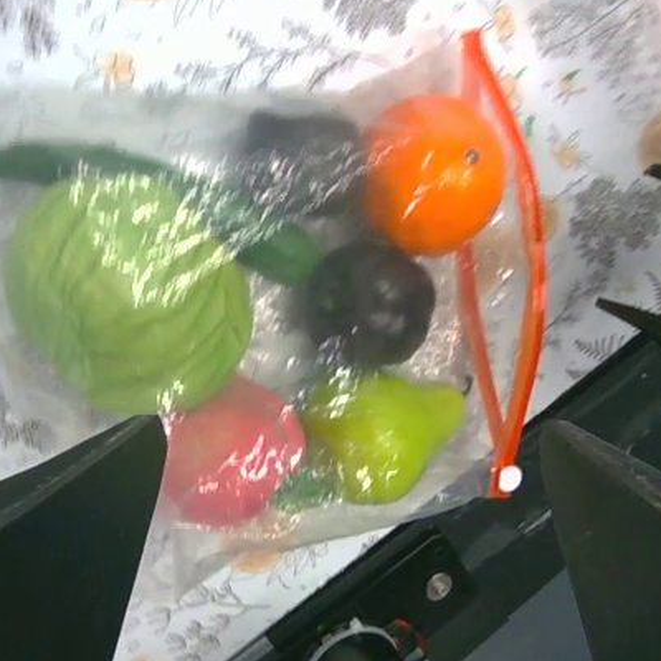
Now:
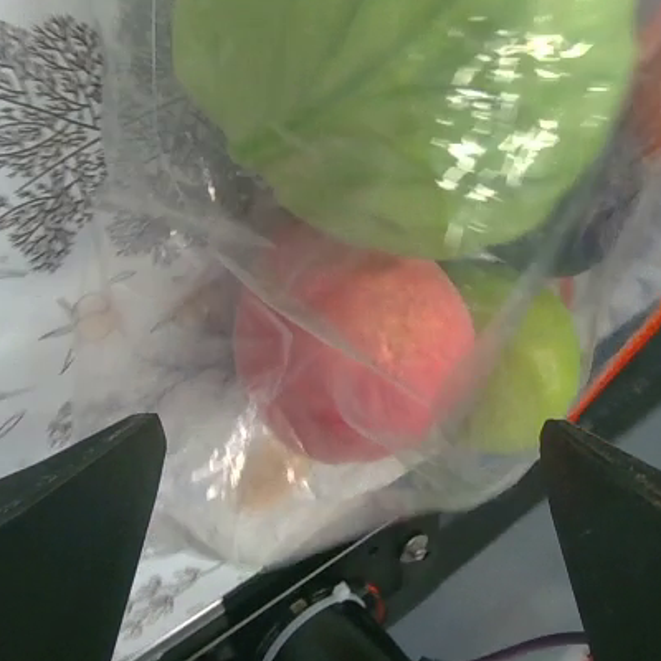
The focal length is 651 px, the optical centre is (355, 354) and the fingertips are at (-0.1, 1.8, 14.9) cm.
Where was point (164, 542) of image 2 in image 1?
[192, 596]
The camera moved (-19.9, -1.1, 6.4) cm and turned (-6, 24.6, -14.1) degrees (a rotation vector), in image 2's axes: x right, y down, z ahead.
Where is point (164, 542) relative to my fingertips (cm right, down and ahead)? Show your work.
In image 1: (192, 596)
Lens distortion: small
Without the rotation = (192, 596) rotated by (6, -24.6, 14.1) degrees = (-215, 476)
Disparity in x = -215 − 164 = -379 px
Pixels from centre = -215 − 355 = -570 px
Depth = (focal length × move right − pixels from centre × move ahead) ÷ disparity = (651 × (-19.9) − (-570) × 6.4) ÷ (-379) = (-12954.9 − (-3648)) ÷ (-379) = -9306.9 ÷ (-379) = 24.6 cm
Right of the camera = (x − centre x) × depth ÷ focal length = (164 − 355) × 24.6 ÷ 651 = -7.2 cm
Down from the camera = (y − centre y) × depth ÷ focal length = (542 − 354) × 24.6 ÷ 651 = 7.1 cm
From the fingertips = (right, down, depth) − fingertips = (-7.2, 7.1, 24.6) − (-0.1, 1.8, 14.9) = (-7.1, 5.3, 9.7) cm
Between the fingers? no
